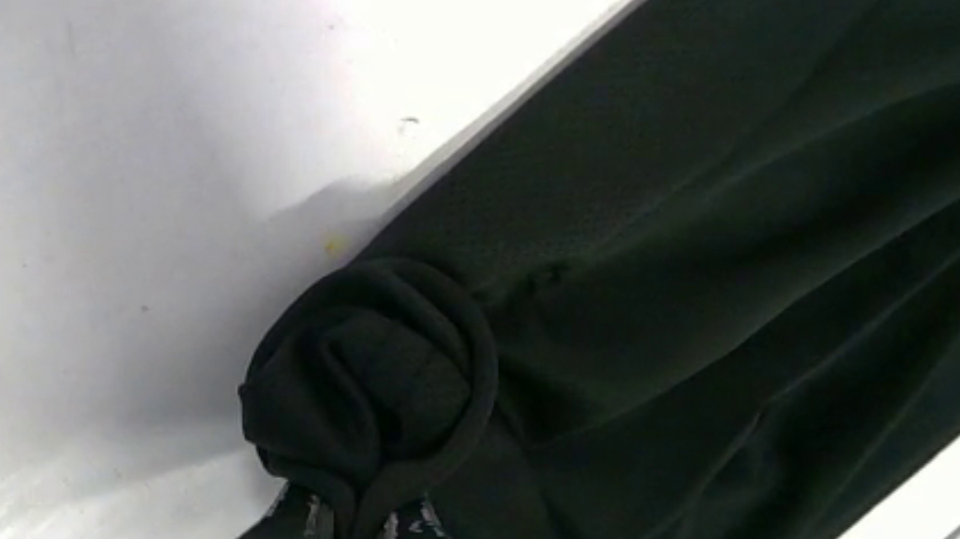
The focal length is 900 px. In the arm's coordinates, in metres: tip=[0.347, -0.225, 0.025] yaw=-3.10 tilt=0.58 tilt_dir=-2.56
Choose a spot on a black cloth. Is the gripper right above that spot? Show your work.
Black cloth: pixel (769, 243)
Where the gripper would land: (334, 427)
Error right in the image ≈ 0.086 m
Error up in the image ≈ 0.021 m
Image right, in the arm's axes = (cos(yaw), sin(yaw)) = (cos(-3.10), sin(-3.10)) = (-0.999, -0.042)
Image up, in the arm's axes = (-sin(yaw), cos(yaw)) = (0.042, -0.999)
Move = error right × image right + error up × image up = 0.086 × (-0.999, -0.042) + 0.021 × (0.042, -0.999) = (-0.085, -0.025) m
Goal = tip + move = (0.347, -0.225) + (-0.085, -0.025) = (0.262, -0.250) m
Length of the move = √((-0.085)² + (-0.025)²) = 0.089 m
Lined up (within 0.02 m)? 0.089 ≥ 0.02, so no
